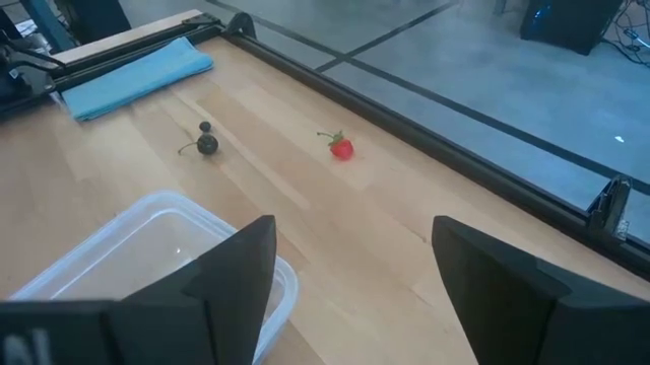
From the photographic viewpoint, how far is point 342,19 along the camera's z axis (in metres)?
3.071

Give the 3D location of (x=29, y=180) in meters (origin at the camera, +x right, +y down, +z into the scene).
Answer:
(-0.381, -0.003, 0.423)

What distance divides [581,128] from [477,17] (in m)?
1.618

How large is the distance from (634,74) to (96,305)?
303.6 cm

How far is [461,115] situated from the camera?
6.414ft

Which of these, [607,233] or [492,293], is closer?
[492,293]

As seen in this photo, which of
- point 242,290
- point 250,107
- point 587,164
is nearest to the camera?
point 242,290

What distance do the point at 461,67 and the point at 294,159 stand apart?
2.315m

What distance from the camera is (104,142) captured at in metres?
0.471

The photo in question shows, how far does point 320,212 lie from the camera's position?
14.39 inches

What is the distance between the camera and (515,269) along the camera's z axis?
69 millimetres

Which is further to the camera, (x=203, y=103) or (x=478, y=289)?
(x=203, y=103)

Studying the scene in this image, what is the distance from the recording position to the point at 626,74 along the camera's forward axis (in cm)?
216.0

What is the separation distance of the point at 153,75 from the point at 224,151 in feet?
0.820

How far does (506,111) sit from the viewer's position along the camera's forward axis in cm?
196.7

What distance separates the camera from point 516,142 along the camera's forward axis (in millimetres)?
1766

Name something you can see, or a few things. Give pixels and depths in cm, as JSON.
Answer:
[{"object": "dark round berry", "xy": [208, 143], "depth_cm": 43.0}]

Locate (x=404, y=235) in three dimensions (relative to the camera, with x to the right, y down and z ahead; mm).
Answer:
(82, 54, 339)
